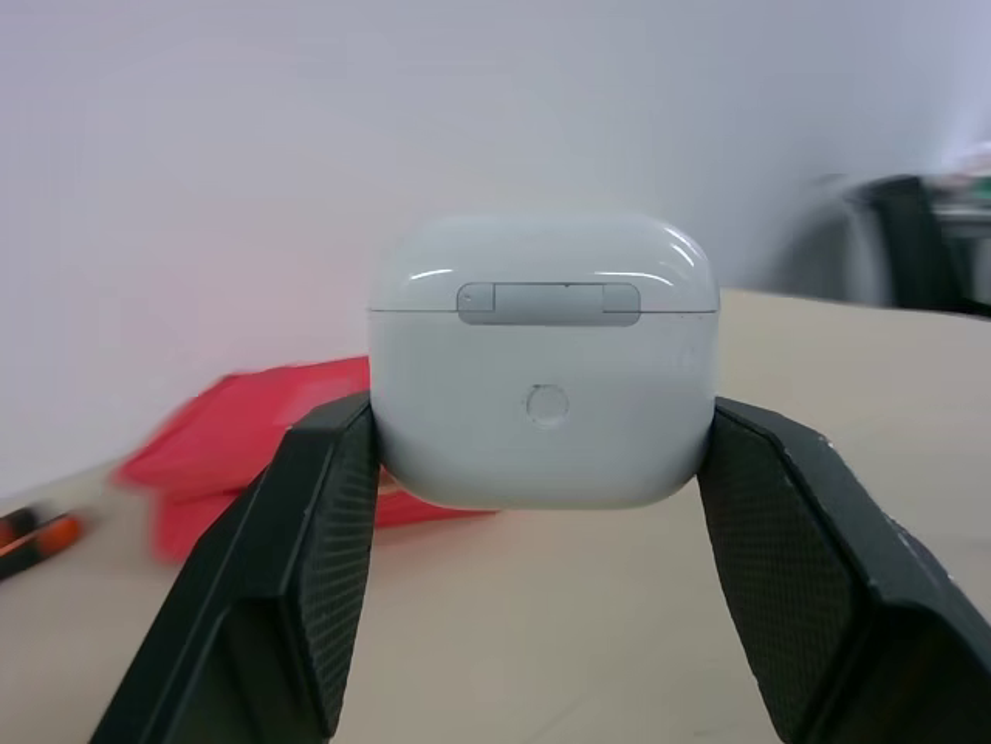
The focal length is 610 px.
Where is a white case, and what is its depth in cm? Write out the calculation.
Pixel: (542, 352)
Endpoints: (370, 362), (716, 362)
Apparent size = 716 − 370 = 346 px
Real size ≈ 5.1 cm
Depth = focal length × real size / apparent size = 610 × 5.1 / 346 = 9.0 cm
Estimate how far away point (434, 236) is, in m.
0.09
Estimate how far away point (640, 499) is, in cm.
9.0
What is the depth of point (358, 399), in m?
0.10
